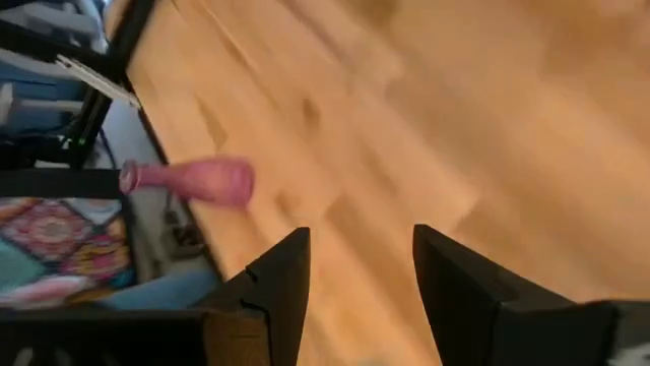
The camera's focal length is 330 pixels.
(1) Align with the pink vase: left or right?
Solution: Left.
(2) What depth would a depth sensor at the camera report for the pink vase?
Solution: About 39 centimeters.
